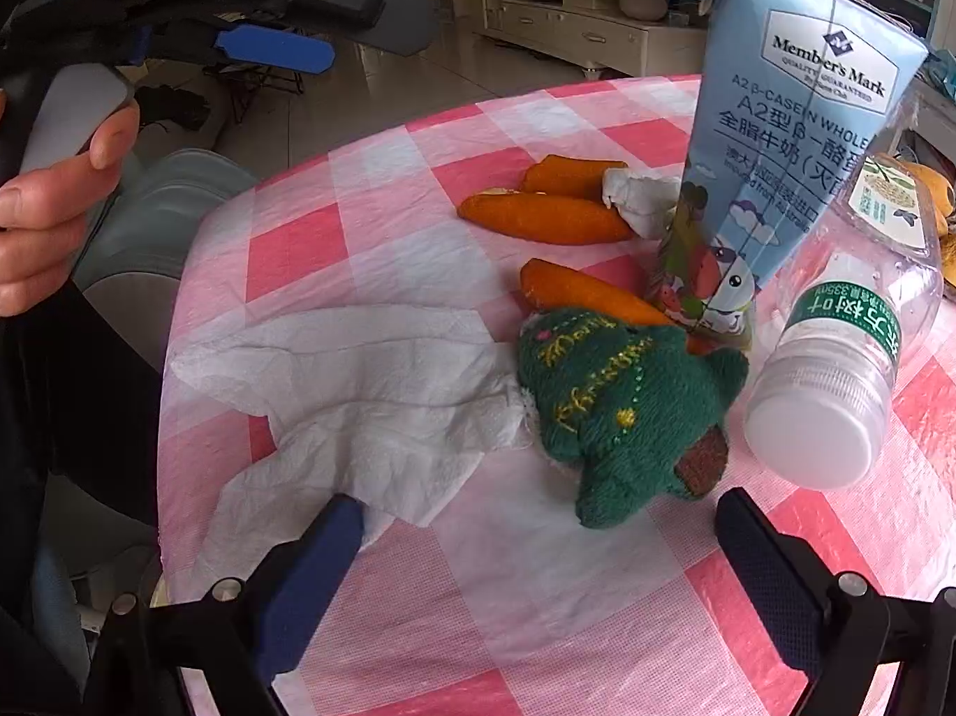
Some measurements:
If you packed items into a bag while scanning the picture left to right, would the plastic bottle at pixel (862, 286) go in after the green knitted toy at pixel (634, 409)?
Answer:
Yes
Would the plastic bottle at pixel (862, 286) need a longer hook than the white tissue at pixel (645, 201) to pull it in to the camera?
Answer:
No
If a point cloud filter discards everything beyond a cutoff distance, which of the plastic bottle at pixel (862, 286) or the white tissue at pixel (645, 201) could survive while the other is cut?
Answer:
The plastic bottle
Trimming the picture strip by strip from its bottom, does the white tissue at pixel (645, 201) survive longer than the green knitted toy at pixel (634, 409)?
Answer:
Yes
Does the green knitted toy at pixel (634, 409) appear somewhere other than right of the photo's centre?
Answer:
No
